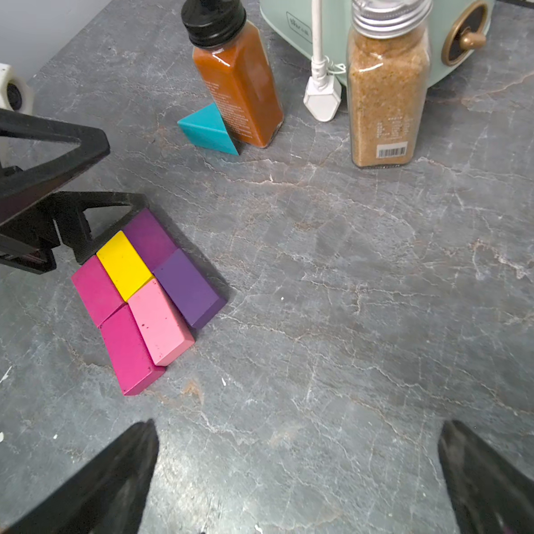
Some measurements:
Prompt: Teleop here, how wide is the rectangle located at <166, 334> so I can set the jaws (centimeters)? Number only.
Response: 3.3

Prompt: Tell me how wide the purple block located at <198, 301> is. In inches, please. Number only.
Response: 1.2

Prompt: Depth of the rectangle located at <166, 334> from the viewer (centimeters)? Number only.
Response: 22.9

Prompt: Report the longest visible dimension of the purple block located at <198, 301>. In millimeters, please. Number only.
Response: 62

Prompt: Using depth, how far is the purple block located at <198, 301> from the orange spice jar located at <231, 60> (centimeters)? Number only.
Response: 16.5

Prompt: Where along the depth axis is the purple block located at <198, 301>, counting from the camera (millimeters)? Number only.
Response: 232

